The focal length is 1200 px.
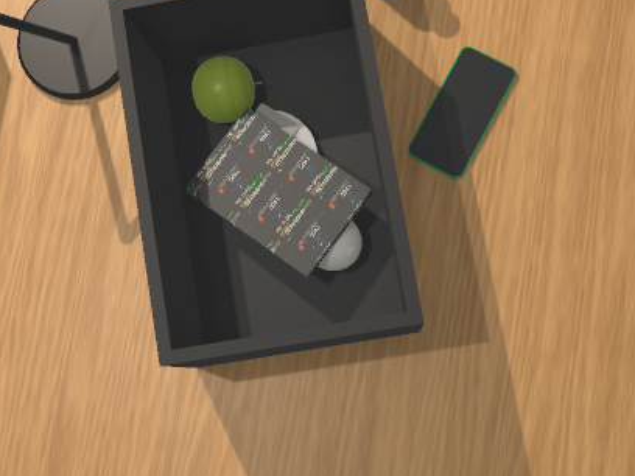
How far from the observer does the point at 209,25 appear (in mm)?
1321

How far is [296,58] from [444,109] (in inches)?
7.29

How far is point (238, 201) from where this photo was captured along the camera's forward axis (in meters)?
1.341

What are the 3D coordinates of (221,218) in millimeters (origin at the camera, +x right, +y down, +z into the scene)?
(-112, -23, 1408)

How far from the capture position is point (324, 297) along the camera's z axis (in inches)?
54.73

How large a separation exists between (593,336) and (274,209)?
1.257ft

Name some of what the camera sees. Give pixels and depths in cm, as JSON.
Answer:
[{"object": "phone", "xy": [461, 112], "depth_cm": 139.9}, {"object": "book", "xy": [277, 192], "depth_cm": 133.8}]

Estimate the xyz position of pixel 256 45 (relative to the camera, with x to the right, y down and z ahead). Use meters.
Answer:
(-0.073, -0.230, 1.429)

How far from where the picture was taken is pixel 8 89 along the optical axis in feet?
4.746

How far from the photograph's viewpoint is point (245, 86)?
4.459 feet

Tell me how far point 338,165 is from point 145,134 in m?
0.268

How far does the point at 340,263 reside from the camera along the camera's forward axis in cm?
134.4

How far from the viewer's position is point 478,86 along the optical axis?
4.599ft

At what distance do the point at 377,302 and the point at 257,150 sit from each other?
22.2cm

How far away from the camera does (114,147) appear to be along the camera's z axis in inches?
56.29
